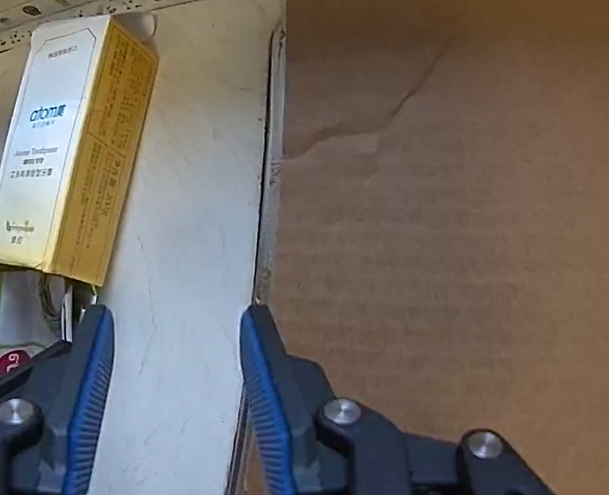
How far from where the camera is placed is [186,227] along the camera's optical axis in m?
0.202

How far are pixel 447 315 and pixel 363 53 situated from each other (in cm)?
10.2

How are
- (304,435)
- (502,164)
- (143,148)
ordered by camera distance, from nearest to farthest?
(304,435) → (502,164) → (143,148)

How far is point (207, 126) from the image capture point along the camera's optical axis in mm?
206

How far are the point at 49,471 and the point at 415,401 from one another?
12.2 centimetres

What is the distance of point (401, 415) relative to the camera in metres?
0.159

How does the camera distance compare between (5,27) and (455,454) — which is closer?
(455,454)

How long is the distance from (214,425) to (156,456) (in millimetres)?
32

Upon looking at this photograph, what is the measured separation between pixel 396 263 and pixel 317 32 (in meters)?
0.096

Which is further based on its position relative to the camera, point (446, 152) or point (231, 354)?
point (231, 354)

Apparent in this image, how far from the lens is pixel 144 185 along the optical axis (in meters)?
0.210

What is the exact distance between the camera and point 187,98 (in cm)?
21.1

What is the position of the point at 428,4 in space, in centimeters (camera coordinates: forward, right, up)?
(17.5, 5.5, 9.3)

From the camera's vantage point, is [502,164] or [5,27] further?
[5,27]

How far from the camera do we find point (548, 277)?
15.3 centimetres

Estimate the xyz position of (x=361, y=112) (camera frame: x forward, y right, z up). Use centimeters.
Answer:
(17.6, 2.2, 4.9)

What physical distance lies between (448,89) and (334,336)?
97 millimetres

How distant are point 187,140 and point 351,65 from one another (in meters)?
0.080

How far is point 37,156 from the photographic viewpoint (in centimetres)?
17.6

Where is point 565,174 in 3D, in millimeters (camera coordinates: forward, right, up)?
(155, 95, 22)

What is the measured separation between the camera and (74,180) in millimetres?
169

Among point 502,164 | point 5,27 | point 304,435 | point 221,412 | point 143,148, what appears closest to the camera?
point 304,435

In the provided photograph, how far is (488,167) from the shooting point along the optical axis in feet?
0.534
